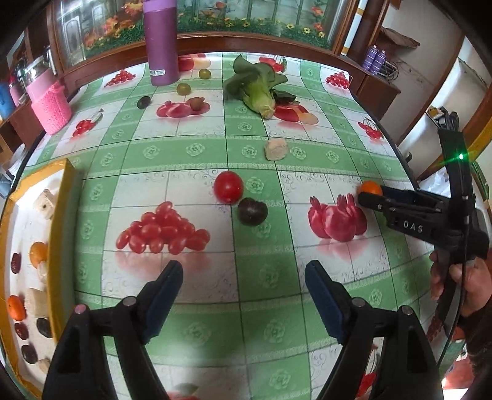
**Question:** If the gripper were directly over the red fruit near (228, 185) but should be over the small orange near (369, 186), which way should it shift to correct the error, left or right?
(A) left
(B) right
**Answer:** B

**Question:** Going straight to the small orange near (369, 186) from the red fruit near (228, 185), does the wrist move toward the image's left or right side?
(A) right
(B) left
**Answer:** A

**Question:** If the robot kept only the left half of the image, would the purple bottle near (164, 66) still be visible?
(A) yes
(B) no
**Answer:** A

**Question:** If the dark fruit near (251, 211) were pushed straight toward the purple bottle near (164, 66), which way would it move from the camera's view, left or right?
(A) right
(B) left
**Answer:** B

